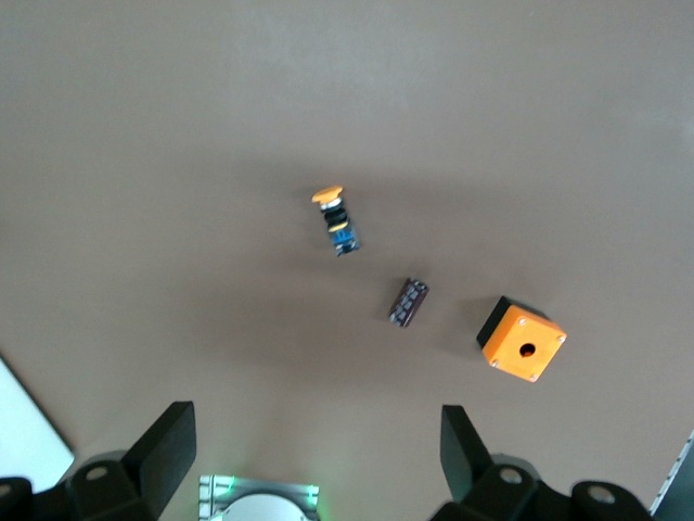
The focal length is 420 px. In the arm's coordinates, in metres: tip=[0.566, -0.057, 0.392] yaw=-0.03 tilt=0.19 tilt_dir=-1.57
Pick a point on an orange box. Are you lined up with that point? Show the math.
Orange box: at (518, 339)
Going straight down, the gripper lands at: (335, 220)
Error right in the picture ≈ 0.230 m
Error up in the picture ≈ -0.147 m
Picture right, in the arm's axes = (cos(yaw), sin(yaw)) = (cos(-0.03), sin(-0.03)) = (1.000, -0.030)
Picture up, in the arm's axes = (-sin(yaw), cos(yaw)) = (0.030, 1.000)
Move = error right · picture right + error up · picture up = 0.230 · (1.000, -0.030) + (-0.147) · (0.030, 1.000) = (0.226, -0.154) m
Target = tip + move = (0.566, -0.057) + (0.226, -0.154) = (0.792, -0.211) m
Distance to move = √(0.226² + (-0.154)²) = 0.273 m
Lined up (within 0.02 m)? 0.273 ≥ 0.02, so no
